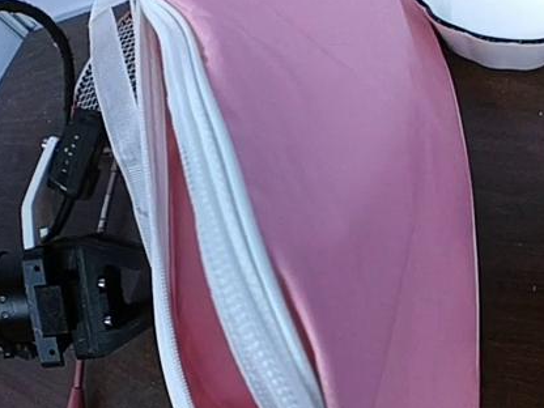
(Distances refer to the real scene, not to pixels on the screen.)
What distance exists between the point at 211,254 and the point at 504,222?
0.224m

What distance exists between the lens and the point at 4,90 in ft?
1.983

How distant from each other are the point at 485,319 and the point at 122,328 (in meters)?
0.209

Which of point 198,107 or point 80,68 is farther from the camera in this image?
point 80,68

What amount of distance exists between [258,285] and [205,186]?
19mm

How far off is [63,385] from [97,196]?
0.170 m

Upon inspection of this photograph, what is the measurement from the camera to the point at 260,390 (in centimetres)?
7.0

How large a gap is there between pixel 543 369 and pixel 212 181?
0.221 meters

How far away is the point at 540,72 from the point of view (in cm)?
26.9

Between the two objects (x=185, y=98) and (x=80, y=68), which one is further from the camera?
(x=80, y=68)

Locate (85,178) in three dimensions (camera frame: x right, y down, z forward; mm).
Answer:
(-113, -17, 254)

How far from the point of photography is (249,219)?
7.5 cm

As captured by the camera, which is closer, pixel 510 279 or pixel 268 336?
pixel 268 336

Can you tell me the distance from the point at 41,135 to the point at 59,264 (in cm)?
32.8

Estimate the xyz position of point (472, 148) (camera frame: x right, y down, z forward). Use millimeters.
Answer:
(130, -38, 268)

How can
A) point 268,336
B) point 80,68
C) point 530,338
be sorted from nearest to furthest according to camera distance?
point 268,336, point 530,338, point 80,68

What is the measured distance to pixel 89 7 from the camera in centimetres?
59.1

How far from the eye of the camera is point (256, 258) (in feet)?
0.240

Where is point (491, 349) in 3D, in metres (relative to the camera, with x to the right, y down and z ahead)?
(0.121, 0.081, 0.216)

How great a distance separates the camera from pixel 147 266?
0.252 metres

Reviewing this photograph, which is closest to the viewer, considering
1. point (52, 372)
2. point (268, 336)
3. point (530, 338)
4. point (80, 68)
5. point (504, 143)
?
point (268, 336)

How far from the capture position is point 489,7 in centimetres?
29.8

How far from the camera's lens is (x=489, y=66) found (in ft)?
0.926
